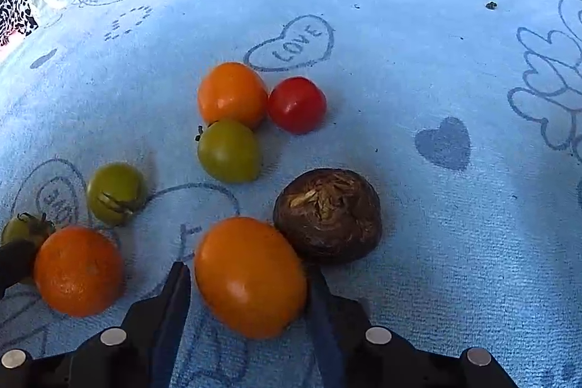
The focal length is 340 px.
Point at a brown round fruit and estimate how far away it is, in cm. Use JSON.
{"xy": [329, 214], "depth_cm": 11.6}
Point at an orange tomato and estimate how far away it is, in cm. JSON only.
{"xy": [250, 276], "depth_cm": 9.9}
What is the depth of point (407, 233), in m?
0.13
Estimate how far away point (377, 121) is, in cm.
16.6
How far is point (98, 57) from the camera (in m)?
0.27
